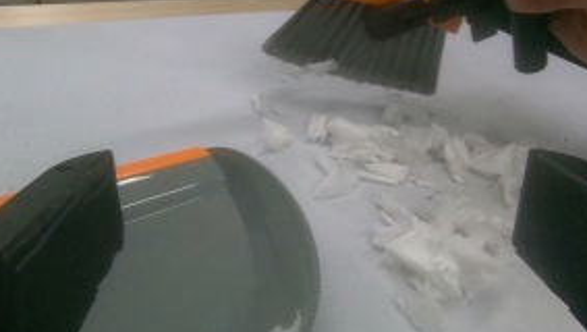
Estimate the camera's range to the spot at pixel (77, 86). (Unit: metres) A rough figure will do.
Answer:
0.30 metres
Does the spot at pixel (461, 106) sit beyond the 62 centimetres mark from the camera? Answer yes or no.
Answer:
no
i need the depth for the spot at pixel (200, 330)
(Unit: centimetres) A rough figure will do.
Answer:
18 centimetres
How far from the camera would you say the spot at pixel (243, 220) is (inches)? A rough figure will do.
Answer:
9 inches
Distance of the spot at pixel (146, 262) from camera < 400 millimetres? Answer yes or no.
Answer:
yes
